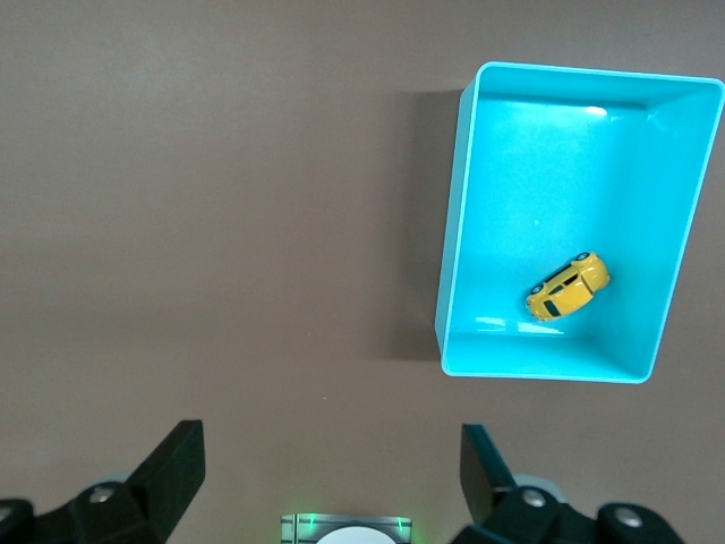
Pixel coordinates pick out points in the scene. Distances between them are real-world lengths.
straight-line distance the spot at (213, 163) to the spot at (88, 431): 41.2 cm
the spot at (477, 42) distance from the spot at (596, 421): 52.8 cm
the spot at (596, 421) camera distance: 62.0 cm
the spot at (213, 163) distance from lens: 51.3 cm
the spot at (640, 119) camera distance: 51.2 cm
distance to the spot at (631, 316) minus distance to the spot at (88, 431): -8.4 cm
